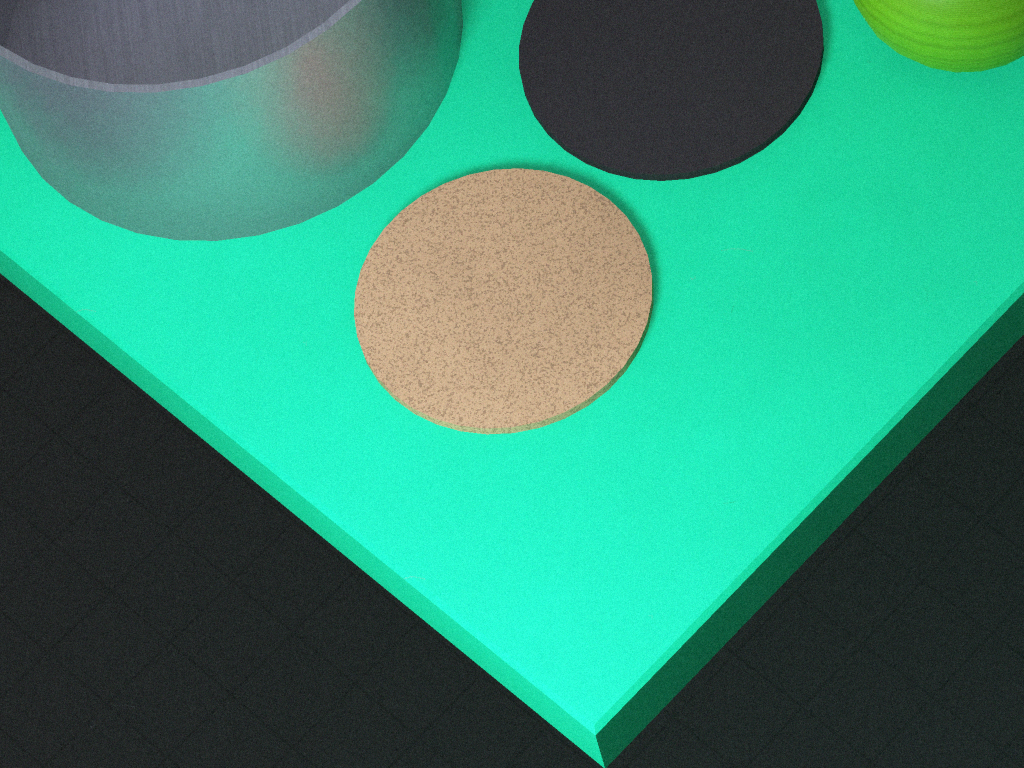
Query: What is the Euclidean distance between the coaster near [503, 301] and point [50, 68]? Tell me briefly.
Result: About 19 cm apart.
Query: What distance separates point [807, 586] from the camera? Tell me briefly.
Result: Approximately 212 cm.
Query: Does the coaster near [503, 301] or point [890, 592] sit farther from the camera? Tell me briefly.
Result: Point [890, 592] is the more distant one.
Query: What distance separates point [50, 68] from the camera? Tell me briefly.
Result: That's 134 cm.
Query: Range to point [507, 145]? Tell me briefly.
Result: Roughly 131 cm.
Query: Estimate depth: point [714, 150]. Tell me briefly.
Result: Approximately 129 cm.
